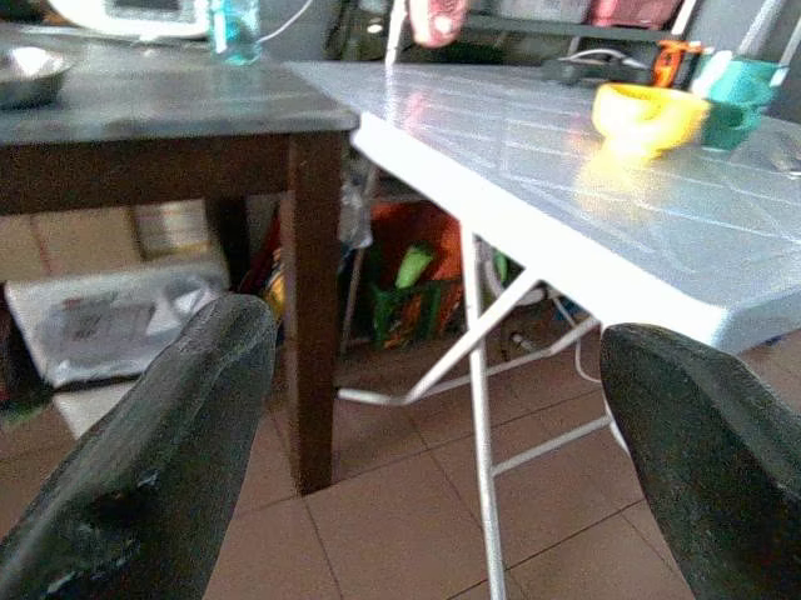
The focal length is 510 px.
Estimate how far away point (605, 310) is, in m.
0.306
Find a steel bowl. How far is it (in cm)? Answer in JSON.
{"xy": [31, 71], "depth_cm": 48.1}
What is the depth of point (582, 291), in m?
0.318
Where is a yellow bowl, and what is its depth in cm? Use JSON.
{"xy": [641, 119], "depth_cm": 47.1}
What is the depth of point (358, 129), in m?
0.548
